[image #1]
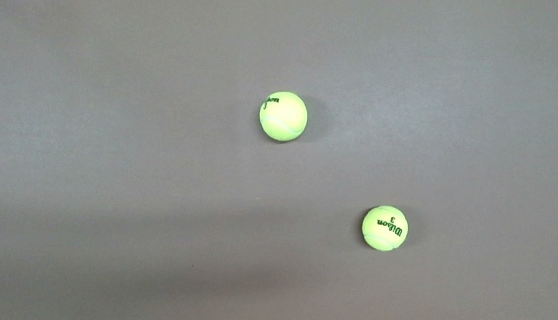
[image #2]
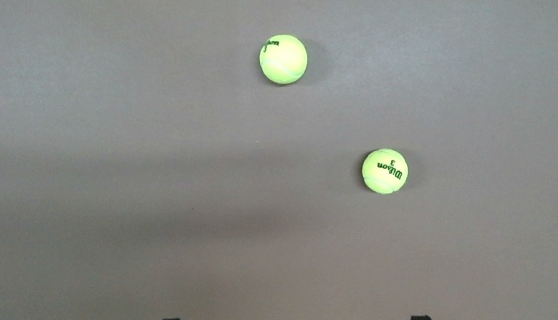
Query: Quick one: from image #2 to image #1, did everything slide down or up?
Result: Down
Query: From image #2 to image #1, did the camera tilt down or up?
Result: Up
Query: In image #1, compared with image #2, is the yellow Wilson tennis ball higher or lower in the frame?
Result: Lower
